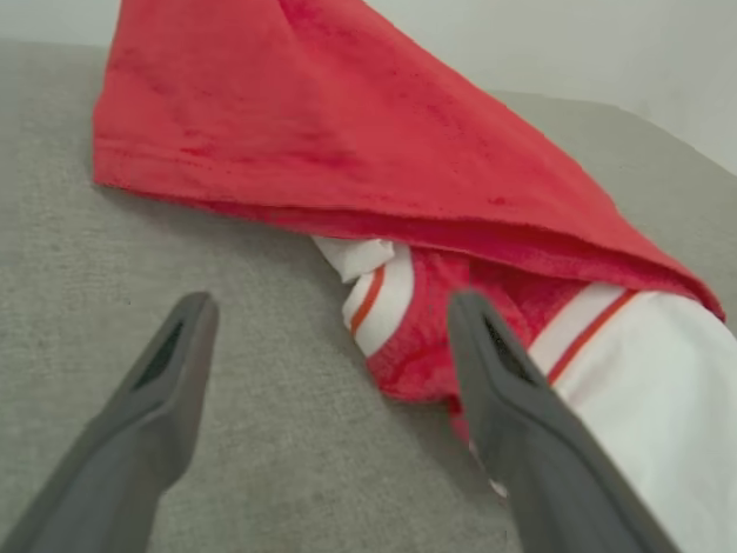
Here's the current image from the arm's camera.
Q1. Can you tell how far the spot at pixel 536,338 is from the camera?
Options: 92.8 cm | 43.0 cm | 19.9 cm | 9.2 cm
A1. 19.9 cm

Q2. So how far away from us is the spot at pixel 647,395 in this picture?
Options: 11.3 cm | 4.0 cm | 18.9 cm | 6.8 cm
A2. 18.9 cm

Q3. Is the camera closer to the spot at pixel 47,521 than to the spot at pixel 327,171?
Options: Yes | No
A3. Yes

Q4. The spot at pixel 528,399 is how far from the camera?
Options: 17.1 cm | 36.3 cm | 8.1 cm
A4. 8.1 cm

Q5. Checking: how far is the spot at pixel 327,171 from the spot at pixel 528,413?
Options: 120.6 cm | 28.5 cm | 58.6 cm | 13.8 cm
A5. 13.8 cm

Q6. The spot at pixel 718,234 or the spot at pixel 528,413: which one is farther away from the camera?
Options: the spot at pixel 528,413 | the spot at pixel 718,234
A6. the spot at pixel 718,234

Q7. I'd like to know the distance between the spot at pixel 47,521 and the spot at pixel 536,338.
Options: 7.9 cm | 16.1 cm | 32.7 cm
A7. 16.1 cm

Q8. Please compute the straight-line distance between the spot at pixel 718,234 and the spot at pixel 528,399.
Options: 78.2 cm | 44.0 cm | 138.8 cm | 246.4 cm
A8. 44.0 cm

